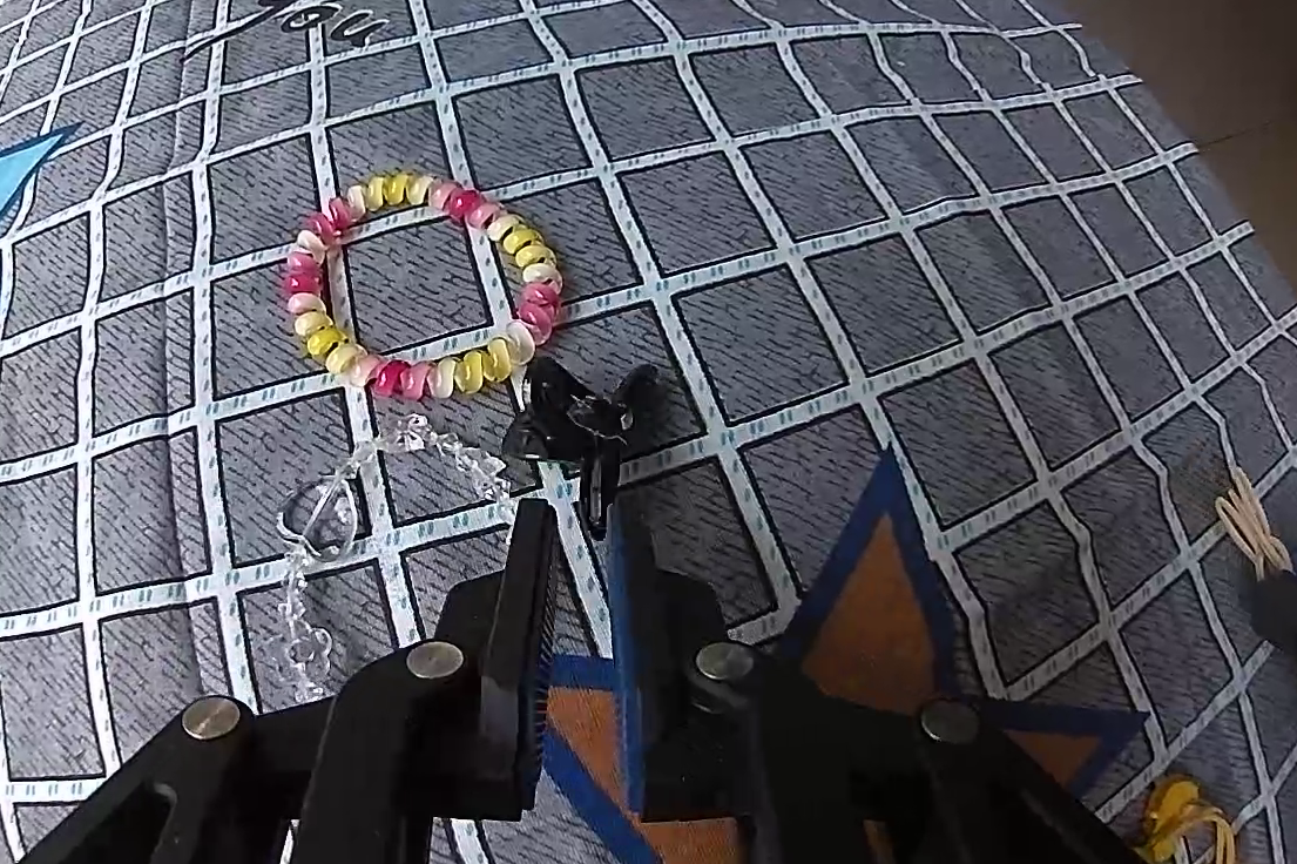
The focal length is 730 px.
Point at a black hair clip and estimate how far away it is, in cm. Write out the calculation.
Pixel: (578, 429)
Opposite edges: (517, 414), (621, 452)
Apparent size = √((621 − 517)² + (452 − 414)²) = 111 px
Real size ≈ 2.4 cm
Distance from the camera = focal length × real size ÷ apparent size = 730 × 2.4 ÷ 111 = 15.8 cm
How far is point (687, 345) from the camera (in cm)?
17.6
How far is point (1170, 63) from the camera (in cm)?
119.8
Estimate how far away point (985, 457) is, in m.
0.161
